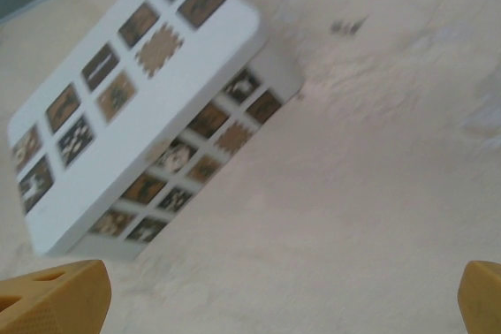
- the white box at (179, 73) distance along gripper axis: 0.183 m.
- the white box lateral side vs the fingertips: Left.
